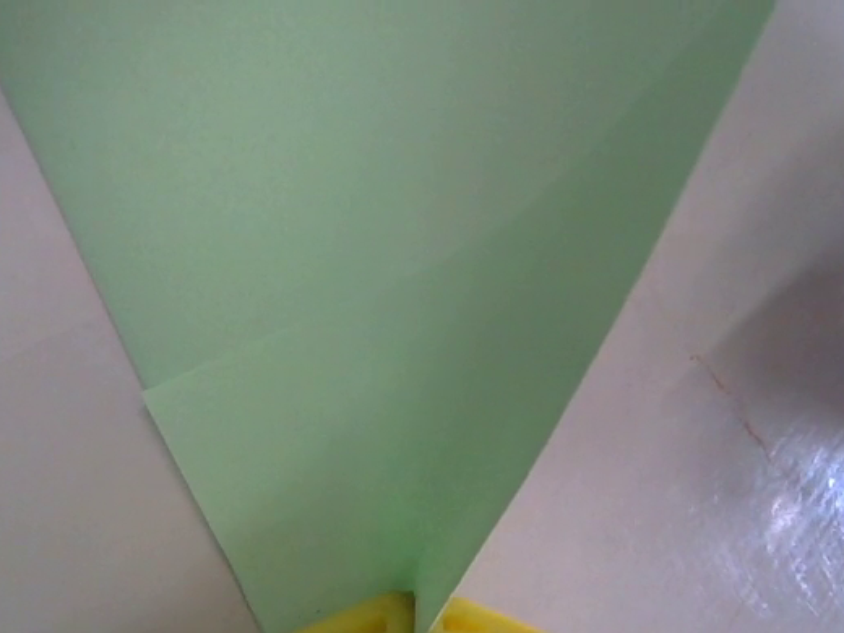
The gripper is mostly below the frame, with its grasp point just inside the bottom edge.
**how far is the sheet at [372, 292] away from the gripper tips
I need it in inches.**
Around 2.0 in.

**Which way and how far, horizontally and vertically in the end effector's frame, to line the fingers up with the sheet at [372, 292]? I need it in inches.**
0.3 in to the left, 1.6 in up.

